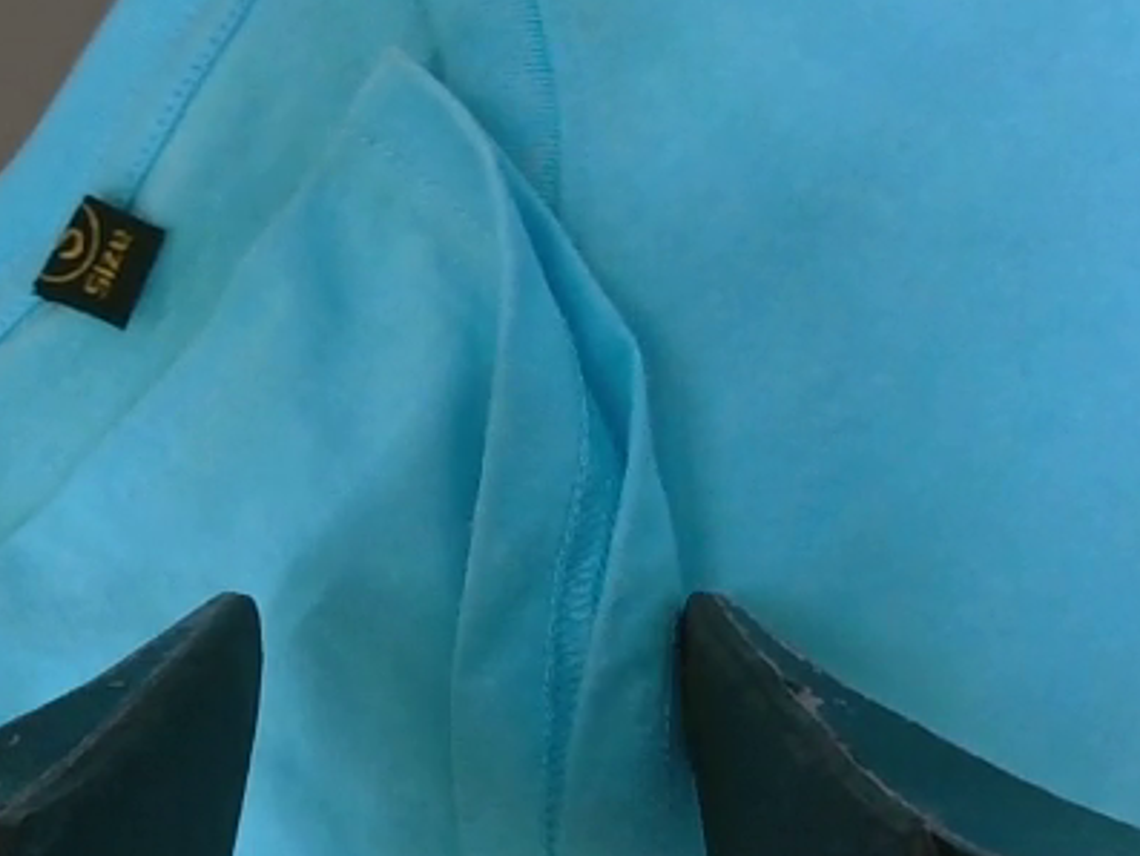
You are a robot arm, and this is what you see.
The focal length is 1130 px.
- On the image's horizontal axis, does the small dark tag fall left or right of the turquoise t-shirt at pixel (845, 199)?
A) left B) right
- A)
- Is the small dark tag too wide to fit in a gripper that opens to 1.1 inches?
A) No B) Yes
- A)
